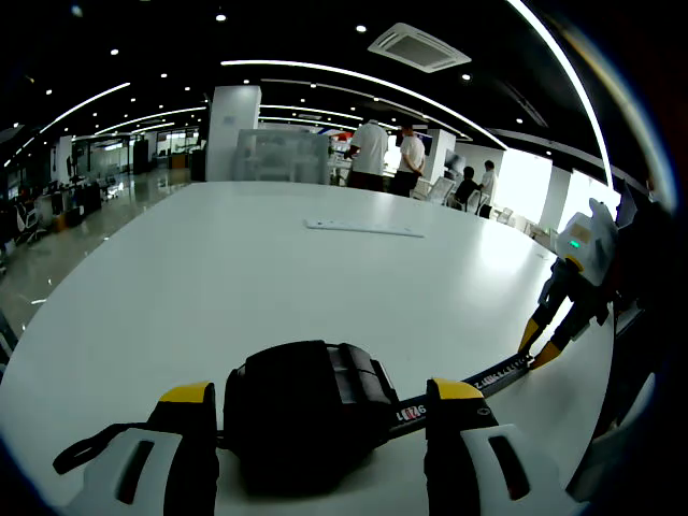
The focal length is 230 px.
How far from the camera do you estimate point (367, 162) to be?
102.99 inches

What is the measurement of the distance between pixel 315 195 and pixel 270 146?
1.689 feet

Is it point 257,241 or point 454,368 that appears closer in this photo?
point 454,368

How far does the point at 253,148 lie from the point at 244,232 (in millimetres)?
840

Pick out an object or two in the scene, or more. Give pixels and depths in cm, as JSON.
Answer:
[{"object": "black tape measure case", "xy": [306, 415], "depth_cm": 6.8}, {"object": "blade", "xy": [496, 377], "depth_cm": 16.5}, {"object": "white power strip", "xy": [363, 227], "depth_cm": 49.1}]

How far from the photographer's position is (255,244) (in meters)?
0.351

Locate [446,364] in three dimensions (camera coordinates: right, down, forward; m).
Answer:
(0.110, 0.091, 0.189)

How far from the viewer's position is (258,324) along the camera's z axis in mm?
208

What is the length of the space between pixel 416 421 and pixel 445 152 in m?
7.237

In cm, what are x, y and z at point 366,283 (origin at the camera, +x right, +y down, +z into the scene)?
(4.3, 1.5, 29.9)

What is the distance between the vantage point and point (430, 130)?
5.499 m

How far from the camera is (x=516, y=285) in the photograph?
371 mm

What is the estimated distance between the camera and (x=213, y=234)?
364 millimetres

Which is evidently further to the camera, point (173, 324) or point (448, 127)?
point (448, 127)

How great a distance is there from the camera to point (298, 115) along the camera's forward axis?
5.290 meters

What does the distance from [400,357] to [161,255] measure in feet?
1.168

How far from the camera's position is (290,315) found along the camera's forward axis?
22.5cm

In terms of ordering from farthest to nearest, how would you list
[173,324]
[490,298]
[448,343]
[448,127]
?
[448,127], [490,298], [448,343], [173,324]
